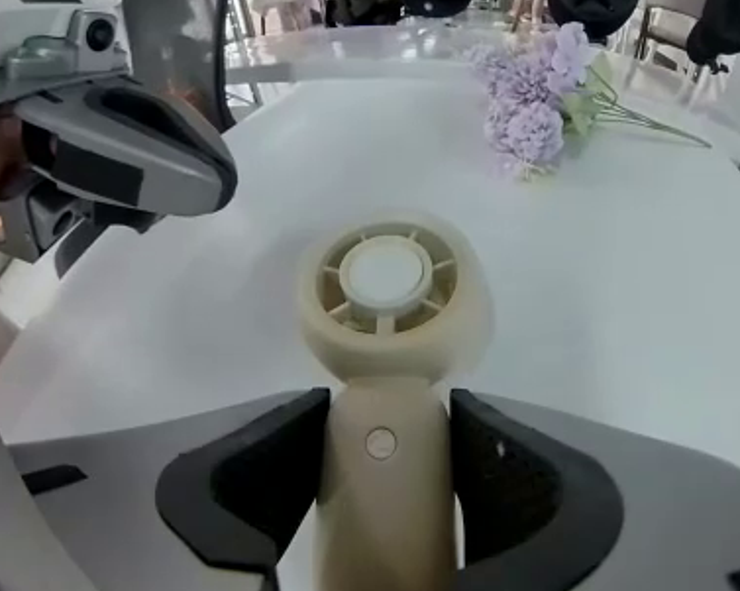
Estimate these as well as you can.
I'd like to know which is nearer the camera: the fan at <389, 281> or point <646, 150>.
The fan at <389, 281>.
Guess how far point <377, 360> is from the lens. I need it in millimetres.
About 106 mm.
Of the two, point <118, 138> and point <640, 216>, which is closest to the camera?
Point <118, 138>.
